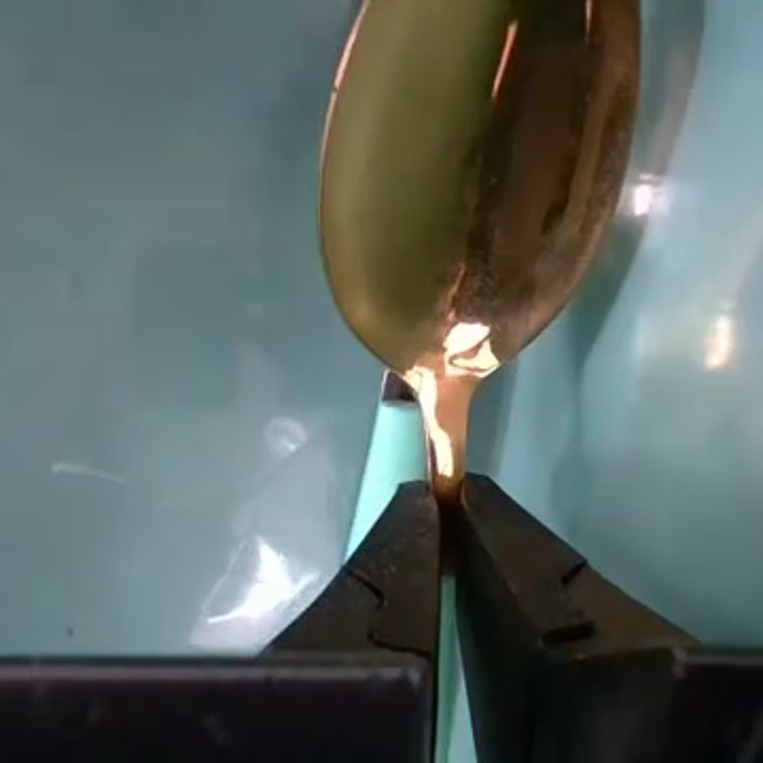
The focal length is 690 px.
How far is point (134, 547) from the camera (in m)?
0.162
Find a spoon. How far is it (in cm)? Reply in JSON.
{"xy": [484, 94], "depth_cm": 8.8}
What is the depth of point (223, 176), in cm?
13.5
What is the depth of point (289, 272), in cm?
14.1
